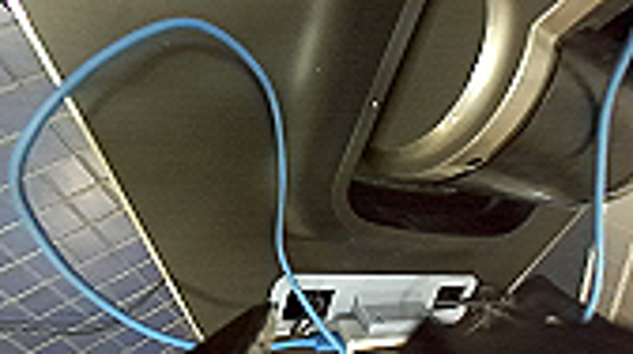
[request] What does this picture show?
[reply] It shows a blue cable looping across a dark panel with a recessed area, above a pale plastic piece with dark openings, with a tiled surface on the left.
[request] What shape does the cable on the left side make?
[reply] It makes a rounded loop.
[request] How far is the spot at (261, 107) from where the picture was taken? Give it in m. Return JSON.
[reply] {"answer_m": 0.183}
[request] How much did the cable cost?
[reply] The photo can't show what the cable cost.
